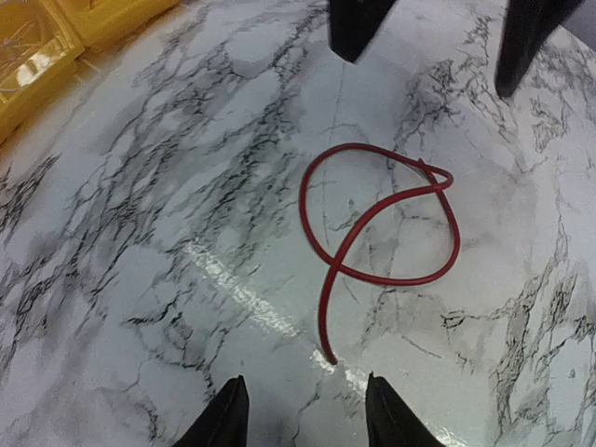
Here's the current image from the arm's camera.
### how far to strafe and how far to raise or lower to aim at the yellow tray @ (102, 22)
1: left: 16.2 centimetres; up: 16.3 centimetres
2: right: 16.2 centimetres; up: 16.3 centimetres
3: left: 16.2 centimetres; down: 16.3 centimetres
4: right: 16.2 centimetres; down: 16.3 centimetres
1: left: 16.2 centimetres; up: 16.3 centimetres

### What's the along-axis gap between the gripper tips and the yellow tray @ (102, 22)?
1: 10.2 centimetres
2: 27.6 centimetres
3: 16.8 centimetres
3: 16.8 centimetres

